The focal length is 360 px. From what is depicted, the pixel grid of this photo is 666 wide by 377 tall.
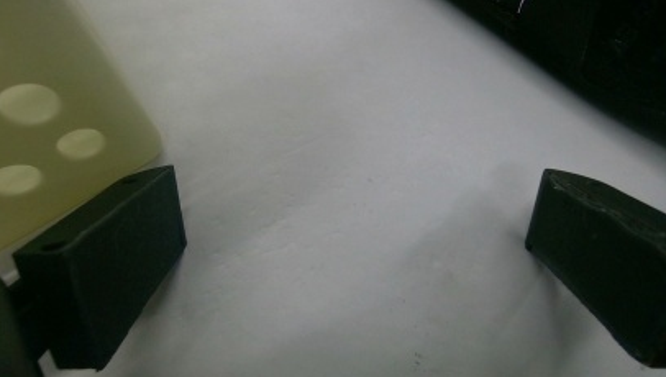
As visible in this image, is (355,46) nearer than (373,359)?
No

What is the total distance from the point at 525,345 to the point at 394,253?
39 mm

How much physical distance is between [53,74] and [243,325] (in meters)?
0.07

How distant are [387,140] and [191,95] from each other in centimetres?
6.5

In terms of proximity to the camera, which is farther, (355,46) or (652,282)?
(355,46)

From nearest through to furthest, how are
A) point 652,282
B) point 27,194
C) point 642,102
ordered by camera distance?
point 652,282
point 27,194
point 642,102

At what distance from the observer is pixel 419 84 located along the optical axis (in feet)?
0.39

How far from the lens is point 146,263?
7.2 centimetres

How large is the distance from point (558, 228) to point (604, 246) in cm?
1.2

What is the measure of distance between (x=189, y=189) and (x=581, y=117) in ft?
0.41

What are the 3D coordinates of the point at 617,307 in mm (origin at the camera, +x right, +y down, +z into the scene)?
(51, 21, 63)

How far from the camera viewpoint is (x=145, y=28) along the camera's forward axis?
12.6 cm

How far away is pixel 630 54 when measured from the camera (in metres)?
0.11

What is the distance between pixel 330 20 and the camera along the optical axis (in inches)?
5.15

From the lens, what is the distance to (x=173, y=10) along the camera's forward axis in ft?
0.43

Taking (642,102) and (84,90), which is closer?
(84,90)

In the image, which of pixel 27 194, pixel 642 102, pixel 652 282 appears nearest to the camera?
pixel 652 282

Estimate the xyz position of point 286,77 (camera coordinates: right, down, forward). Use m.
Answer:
(-0.016, -0.037, 0.119)

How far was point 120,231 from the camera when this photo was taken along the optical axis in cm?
6.5

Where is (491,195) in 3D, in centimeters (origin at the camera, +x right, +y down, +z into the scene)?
(4.6, 0.2, 10.3)

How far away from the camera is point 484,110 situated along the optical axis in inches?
4.58

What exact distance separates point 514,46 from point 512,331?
99mm

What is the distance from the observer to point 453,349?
86 millimetres
